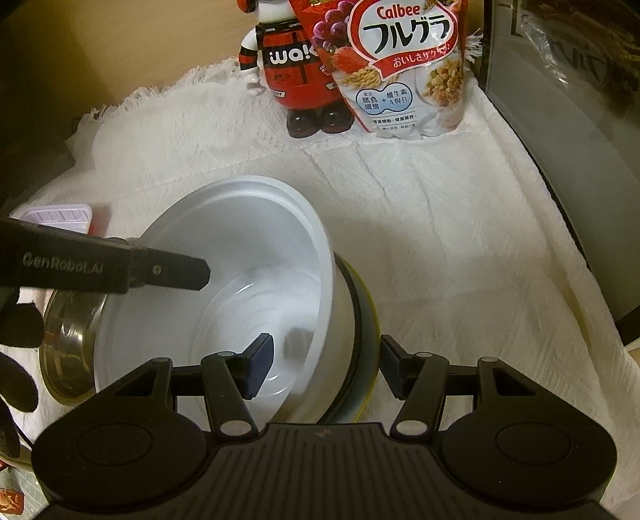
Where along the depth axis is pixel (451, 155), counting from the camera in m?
0.292 m

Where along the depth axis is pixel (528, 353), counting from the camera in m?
0.178 m

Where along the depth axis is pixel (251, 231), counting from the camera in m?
0.152 m

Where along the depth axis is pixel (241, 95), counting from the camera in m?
0.372 m

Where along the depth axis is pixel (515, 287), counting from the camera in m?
0.206 m

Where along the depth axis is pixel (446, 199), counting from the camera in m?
0.268 m

